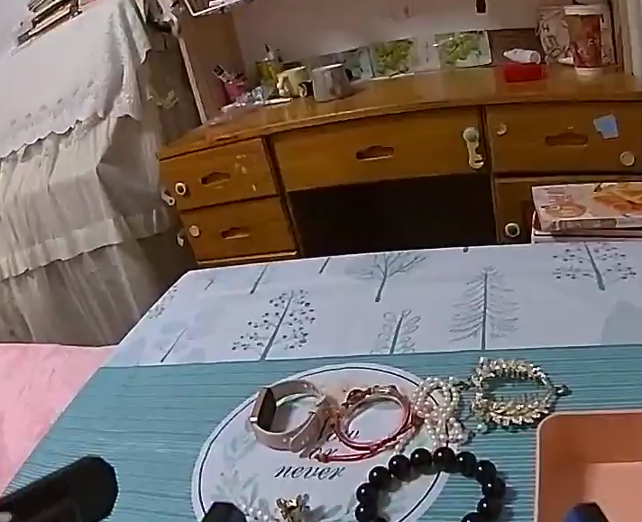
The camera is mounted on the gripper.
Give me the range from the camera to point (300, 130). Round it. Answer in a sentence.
The depth of point (300, 130) is 126 centimetres.

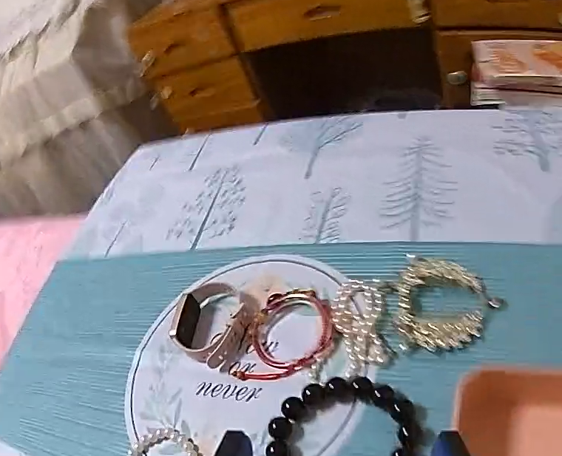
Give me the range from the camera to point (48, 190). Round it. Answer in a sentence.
The depth of point (48, 190) is 163 centimetres.

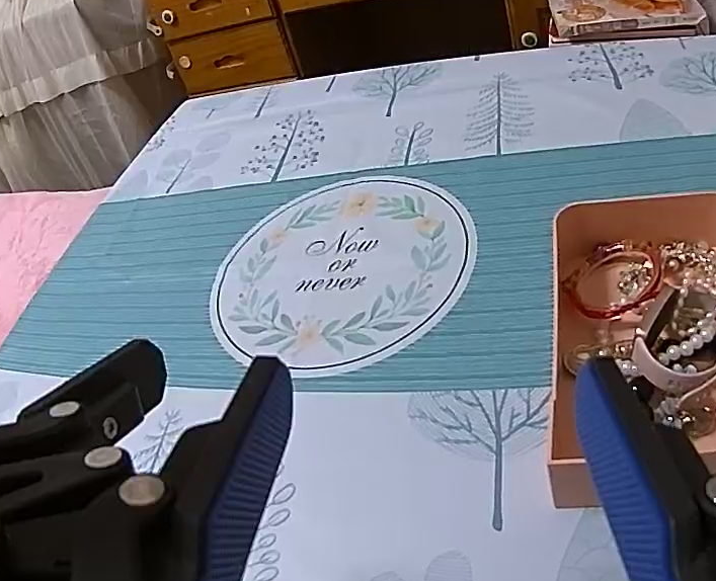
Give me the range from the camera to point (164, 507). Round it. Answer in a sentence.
The depth of point (164, 507) is 8 centimetres.

